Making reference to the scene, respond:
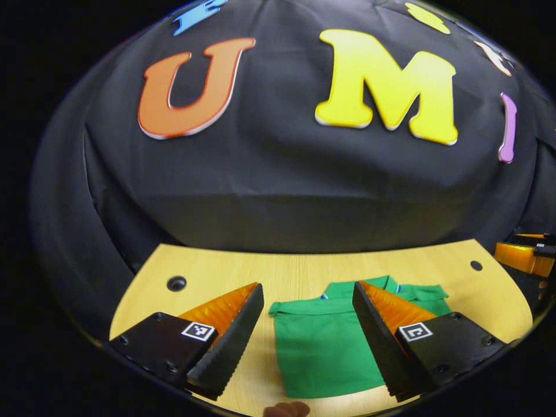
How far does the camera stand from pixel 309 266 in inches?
15.76

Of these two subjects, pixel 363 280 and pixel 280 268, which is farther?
pixel 280 268

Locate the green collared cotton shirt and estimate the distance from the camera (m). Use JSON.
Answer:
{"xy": [321, 349], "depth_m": 0.211}

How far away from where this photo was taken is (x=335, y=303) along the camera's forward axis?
0.956ft

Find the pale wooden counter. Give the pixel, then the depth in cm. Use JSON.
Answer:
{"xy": [303, 275], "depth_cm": 37.5}

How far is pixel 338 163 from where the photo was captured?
12.47 inches

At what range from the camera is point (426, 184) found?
12.15 inches

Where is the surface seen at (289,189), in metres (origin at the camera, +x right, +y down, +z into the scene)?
(0.020, -0.041, 0.351)

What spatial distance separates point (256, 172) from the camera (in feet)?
1.128

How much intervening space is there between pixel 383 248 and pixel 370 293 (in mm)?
365

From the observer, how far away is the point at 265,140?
0.316 metres

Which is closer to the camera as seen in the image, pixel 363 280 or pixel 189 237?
pixel 363 280

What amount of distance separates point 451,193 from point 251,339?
0.567m

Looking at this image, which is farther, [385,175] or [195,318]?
[385,175]

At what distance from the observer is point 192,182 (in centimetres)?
36.4

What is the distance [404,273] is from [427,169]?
271 millimetres

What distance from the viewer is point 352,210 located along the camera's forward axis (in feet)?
1.176

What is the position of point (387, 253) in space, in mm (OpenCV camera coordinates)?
(274, 132, 401)

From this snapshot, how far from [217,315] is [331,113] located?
34.7 centimetres
